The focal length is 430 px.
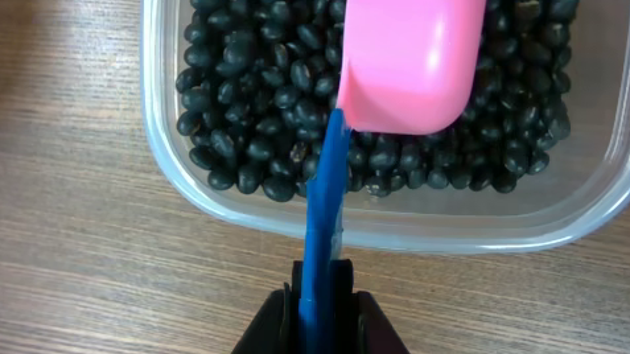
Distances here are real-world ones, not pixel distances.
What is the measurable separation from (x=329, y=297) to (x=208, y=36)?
0.100 metres

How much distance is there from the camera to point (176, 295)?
0.238 m

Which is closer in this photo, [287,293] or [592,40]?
[287,293]

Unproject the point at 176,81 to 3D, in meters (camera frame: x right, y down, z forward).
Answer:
(-0.046, -0.032, 0.143)

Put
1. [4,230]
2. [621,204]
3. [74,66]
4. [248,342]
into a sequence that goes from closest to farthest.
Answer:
1. [248,342]
2. [621,204]
3. [74,66]
4. [4,230]

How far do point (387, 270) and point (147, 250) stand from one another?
5.08 inches

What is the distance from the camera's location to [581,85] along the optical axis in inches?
7.29

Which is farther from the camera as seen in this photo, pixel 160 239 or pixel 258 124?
pixel 160 239

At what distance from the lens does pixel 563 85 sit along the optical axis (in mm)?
154

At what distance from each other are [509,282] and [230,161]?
0.148 metres

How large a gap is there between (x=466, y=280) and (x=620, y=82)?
0.114m

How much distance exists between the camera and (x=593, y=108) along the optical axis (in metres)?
0.186

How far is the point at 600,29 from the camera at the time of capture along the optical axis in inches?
7.08

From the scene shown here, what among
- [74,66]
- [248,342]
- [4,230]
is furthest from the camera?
[4,230]

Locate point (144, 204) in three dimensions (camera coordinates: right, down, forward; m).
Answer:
(-0.091, 0.014, 0.230)

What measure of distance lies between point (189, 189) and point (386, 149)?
73 millimetres

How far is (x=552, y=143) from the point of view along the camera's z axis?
158 mm

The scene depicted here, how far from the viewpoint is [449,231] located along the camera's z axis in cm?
13.5

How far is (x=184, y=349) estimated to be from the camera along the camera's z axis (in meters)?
0.244

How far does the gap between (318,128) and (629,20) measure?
146 millimetres

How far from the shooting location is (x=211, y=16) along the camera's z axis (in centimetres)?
14.1

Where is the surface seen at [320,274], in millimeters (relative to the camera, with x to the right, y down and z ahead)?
(1, 18, 82)

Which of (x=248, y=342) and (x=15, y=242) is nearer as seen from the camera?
(x=248, y=342)
